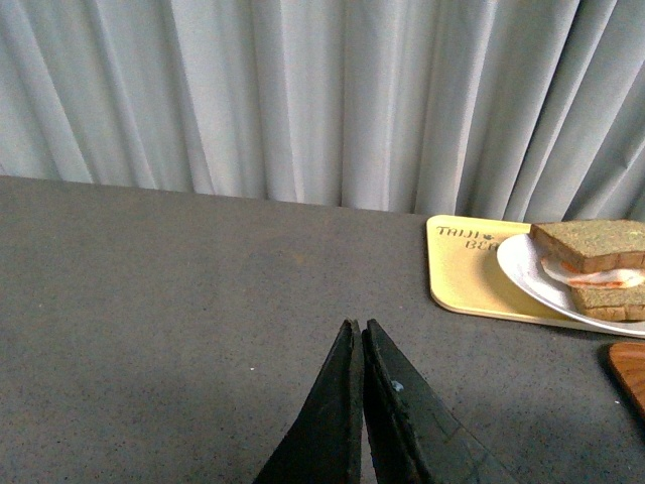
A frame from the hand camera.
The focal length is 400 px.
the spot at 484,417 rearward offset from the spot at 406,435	28.7 centimeters.
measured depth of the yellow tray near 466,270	53.7 centimeters.
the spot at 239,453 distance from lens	32.0 centimeters.
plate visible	Yes.
